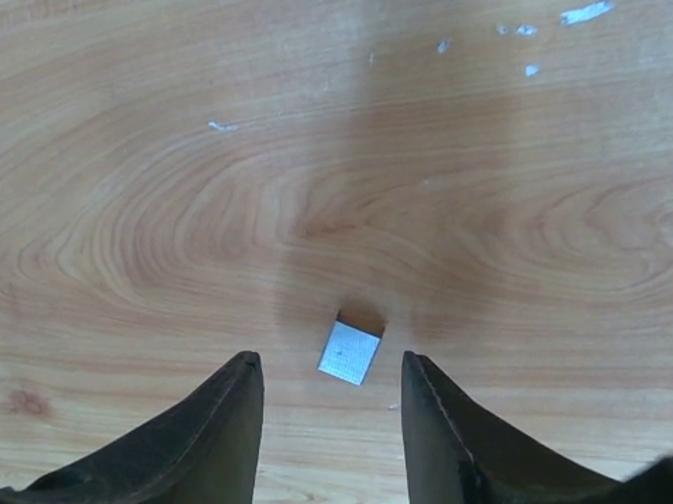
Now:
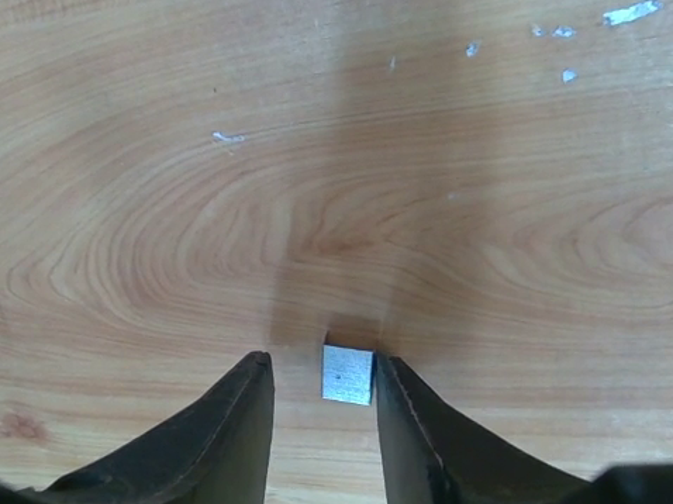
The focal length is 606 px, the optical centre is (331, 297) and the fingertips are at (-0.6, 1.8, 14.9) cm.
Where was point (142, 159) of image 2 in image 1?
[144, 147]
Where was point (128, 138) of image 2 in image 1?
[132, 127]
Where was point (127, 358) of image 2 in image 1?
[129, 336]
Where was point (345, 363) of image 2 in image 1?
[333, 343]
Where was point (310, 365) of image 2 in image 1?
[300, 344]
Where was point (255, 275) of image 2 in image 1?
[247, 256]
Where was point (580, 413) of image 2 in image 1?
[551, 392]
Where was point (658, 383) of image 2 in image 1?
[622, 363]
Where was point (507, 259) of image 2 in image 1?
[479, 242]
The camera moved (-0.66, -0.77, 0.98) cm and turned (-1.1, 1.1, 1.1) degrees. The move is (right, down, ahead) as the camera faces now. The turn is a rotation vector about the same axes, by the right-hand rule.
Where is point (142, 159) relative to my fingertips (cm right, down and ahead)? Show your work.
Match in image 1: (144, 147)
Lens distortion: small
Corrected for the turn = (144, 147) rotated by (1.1, -1.1, -1.1) degrees = (127, 137)
Disparity in y = 137 - 159 = -22 px
Pixels from centre = 137 - 297 = -160 px
Depth = (focal length * move down - pixels from centre * move ahead) / disparity = (606 * (-0.77) - (-160) * 0.98) / (-22) = (-466.62 - (-156.8)) / (-22) = -309.82 / (-22) = 14.1 cm
Right of the camera = (x - centre x) * depth / focal length = (142 - 331) * 14.1 / 606 = -4.4 cm
Down from the camera = (y - centre y) * depth / focal length = (159 - 297) * 14.1 / 606 = -3.2 cm
From the fingertips = (right, down, depth) - fingertips = (-4.4, -3.2, 14.1) - (-0.6, 1.8, 14.9) = (-3.8, -5.0, -0.8) cm
If I closed now, would that point be between the fingertips? no
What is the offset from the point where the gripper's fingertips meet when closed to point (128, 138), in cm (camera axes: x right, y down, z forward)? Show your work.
Match in image 1: (132, 127)
Lens distortion: small
Corrected for the turn = (132, 127) rotated by (1.1, -1.1, -1.1) degrees = (114, 117)
Disparity in y = 117 - 138 = -21 px
Pixels from centre = 117 - 297 = -180 px
Depth = (focal length * move down - pixels from centre * move ahead) / disparity = (606 * (-0.77) - (-180) * 0.98) / (-21) = (-466.62 - (-176.4)) / (-21) = -290.22 / (-21) = 13.8 cm
Right of the camera = (x - centre x) * depth / focal length = (128 - 331) * 13.8 / 606 = -4.6 cm
Down from the camera = (y - centre y) * depth / focal length = (138 - 297) * 13.8 / 606 = -3.6 cm
From the fingertips = (right, down, depth) - fingertips = (-4.6, -3.6, 13.8) - (-0.6, 1.8, 14.9) = (-4.0, -5.4, -1.1) cm
If I closed now, would that point be between the fingertips? no
